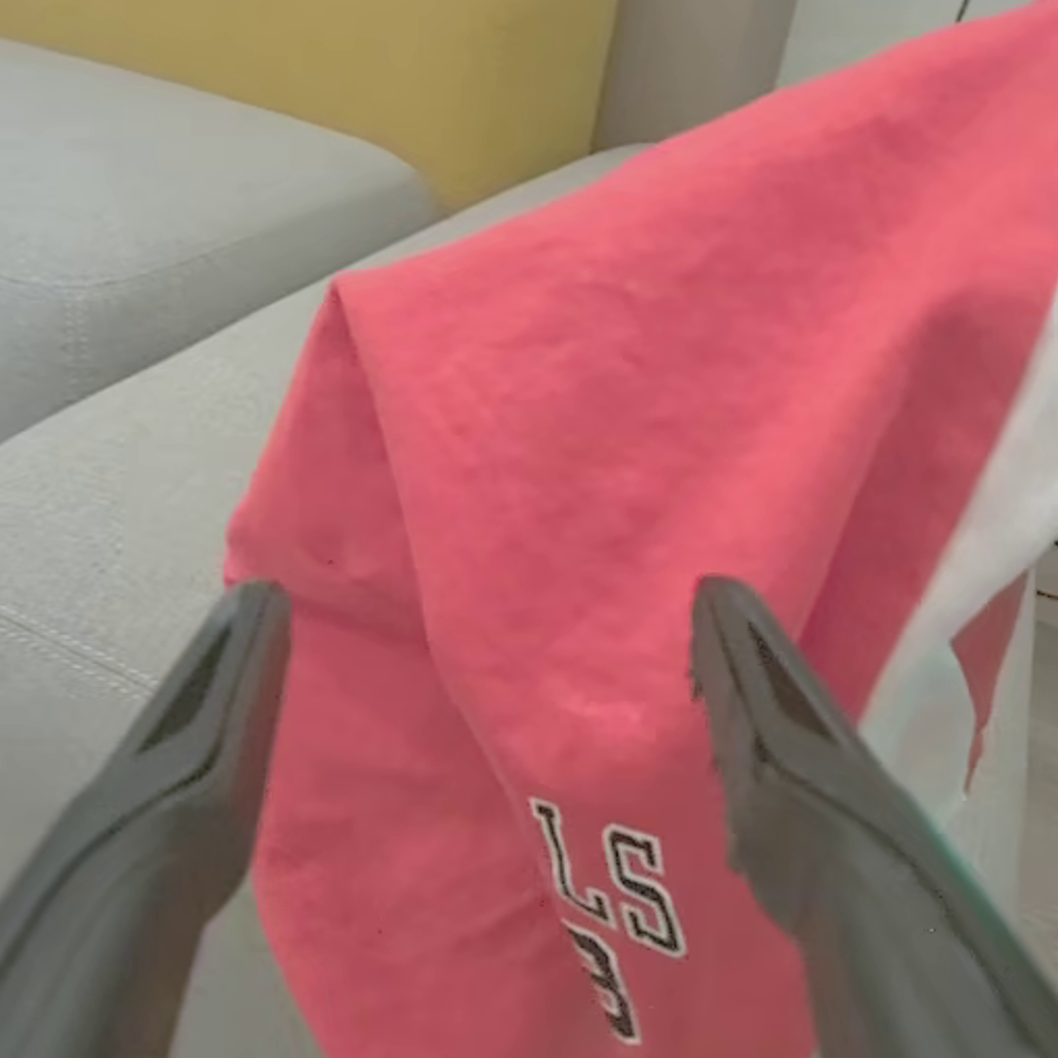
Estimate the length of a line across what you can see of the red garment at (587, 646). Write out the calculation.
Actual size ≈ 22.5 cm
Edges: (319, 1036), (1030, 6)
Apparent size = √((1030 - 319)² + (1036 - 6)²) = 1252 px
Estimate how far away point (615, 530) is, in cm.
13.9
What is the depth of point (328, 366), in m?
0.163
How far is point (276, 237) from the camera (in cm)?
88.6
